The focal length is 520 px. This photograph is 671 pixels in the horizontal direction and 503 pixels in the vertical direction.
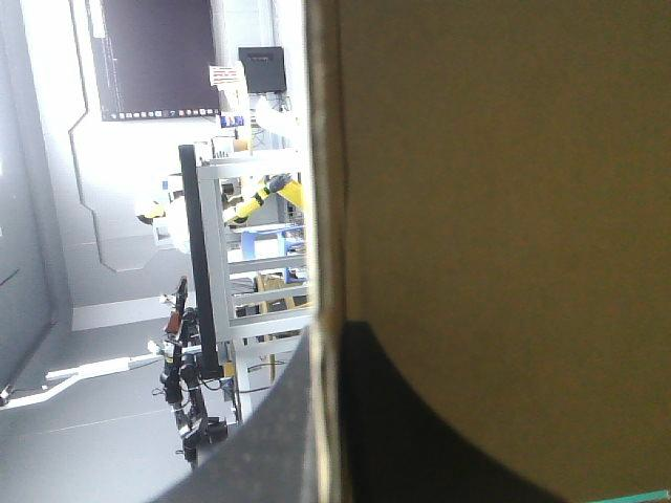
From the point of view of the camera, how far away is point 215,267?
1.79 metres

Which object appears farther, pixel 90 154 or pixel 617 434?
pixel 90 154

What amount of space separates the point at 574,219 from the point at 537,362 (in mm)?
37

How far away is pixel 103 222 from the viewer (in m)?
5.73

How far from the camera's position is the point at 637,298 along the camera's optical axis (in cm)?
13.2

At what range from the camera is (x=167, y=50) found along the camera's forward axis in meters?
5.39

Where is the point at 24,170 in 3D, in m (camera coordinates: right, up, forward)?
(-3.150, 0.569, 5.380)

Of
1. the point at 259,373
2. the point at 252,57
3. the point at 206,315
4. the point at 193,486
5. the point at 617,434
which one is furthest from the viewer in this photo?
the point at 252,57

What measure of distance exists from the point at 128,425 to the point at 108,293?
2.19 metres

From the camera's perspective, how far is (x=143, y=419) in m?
4.21

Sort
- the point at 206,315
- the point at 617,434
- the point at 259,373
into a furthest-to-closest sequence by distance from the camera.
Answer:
the point at 259,373
the point at 206,315
the point at 617,434

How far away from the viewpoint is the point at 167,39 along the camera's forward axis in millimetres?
5359

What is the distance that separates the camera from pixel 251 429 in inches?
3.00

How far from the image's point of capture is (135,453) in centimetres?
388.6

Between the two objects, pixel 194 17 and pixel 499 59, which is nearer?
pixel 499 59

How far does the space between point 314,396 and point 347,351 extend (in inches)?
0.67

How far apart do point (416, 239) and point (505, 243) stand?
22 millimetres

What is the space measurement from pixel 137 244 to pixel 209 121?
5.302 ft

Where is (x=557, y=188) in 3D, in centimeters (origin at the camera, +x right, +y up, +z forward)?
(5.4, 0.9, 12.5)

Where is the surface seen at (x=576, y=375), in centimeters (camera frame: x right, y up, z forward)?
(6.3, -3.9, 13.5)

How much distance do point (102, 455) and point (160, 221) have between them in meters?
1.96

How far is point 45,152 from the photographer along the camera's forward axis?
5.39 metres

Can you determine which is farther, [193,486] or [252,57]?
[252,57]
